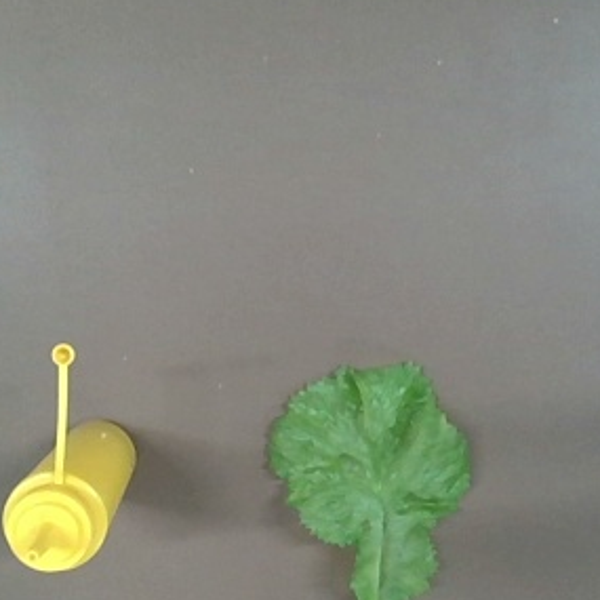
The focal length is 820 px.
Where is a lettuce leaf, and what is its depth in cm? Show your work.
Position in the image: (369, 455)
Edges: (328, 377), (431, 575)
Apparent size = sqrt((431 - 328)^2 + (575 - 377)^2) = 223 px
Actual size: about 14.1 cm
Distance = focal length * actual size / apparent size = 820 * 14.1 / 223 = 51.8 cm
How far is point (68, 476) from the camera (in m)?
0.369
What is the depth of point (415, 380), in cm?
49.5
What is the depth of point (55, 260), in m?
0.491
